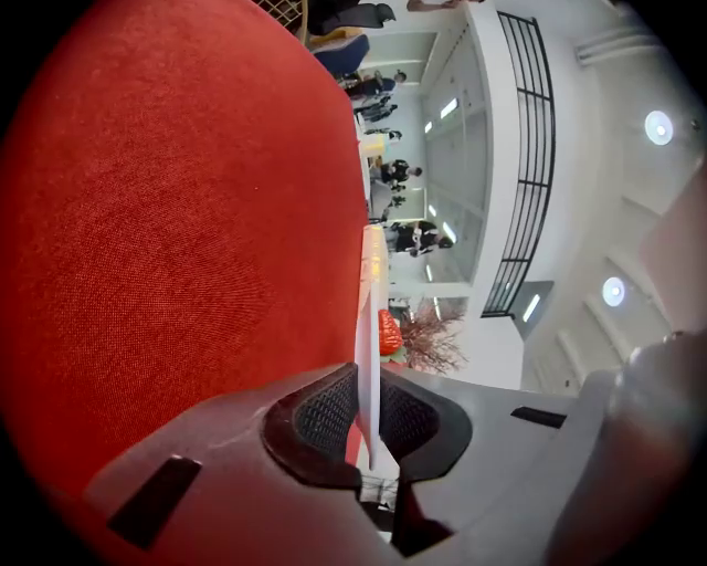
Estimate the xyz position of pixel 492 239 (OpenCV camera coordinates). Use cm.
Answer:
(235.3, -74.0, 240.7)

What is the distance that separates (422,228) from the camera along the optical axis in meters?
1.854

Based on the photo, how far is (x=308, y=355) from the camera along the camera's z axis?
5.80 inches

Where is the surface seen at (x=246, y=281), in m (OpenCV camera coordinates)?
(-0.063, 0.000, 0.085)

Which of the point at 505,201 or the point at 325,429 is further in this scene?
the point at 505,201

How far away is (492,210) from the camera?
2.140 m

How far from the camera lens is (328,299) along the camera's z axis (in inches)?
7.75

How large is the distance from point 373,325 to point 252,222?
9.7 cm

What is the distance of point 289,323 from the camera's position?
0.406 feet

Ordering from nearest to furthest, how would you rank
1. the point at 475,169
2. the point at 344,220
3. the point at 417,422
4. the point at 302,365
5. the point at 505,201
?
the point at 417,422, the point at 302,365, the point at 344,220, the point at 505,201, the point at 475,169

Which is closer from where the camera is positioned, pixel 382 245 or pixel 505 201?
pixel 382 245

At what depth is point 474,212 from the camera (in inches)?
106.83

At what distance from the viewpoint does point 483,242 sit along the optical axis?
8.253 feet

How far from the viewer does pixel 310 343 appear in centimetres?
15.3

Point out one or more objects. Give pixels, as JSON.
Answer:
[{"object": "white plate", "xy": [369, 300]}]

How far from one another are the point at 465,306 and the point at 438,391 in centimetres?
406.2

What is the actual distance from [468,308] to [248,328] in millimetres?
4253

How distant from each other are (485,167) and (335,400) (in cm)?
356.5
